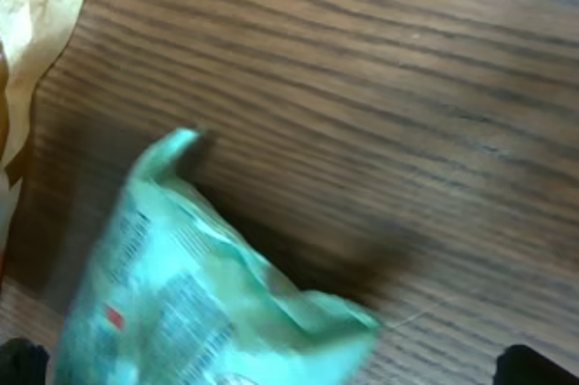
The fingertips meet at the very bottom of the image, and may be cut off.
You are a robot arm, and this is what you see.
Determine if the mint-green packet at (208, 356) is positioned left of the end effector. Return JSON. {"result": true}
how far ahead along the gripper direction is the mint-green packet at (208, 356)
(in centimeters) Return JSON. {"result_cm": 2}
